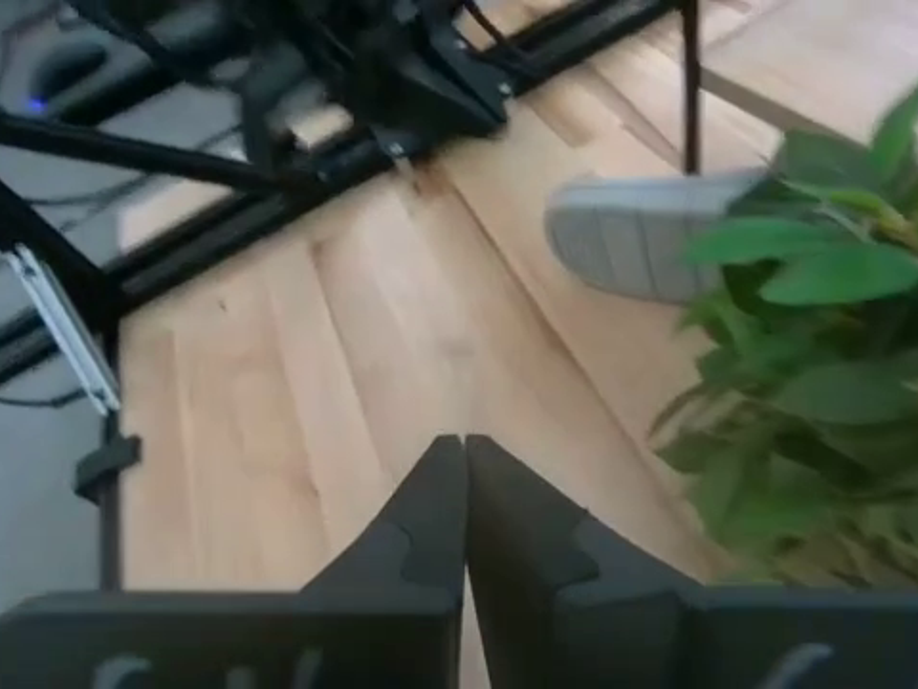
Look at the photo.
If someone denied that the plant is farther from the camera than the resting grey slide, would they be right or wrong?
A. wrong
B. right
=> B
Suppose you list the objects from nearest to farthest relative to the camera. Is the plant listed later than the resting grey slide?
A. no
B. yes
=> A
If the image is covered over from the bottom upward, is the plant hidden before the resting grey slide?
A. yes
B. no
=> A
If I poke the resting grey slide on its left side, will it slide toward the centre of the photo?
A. no
B. yes
=> A
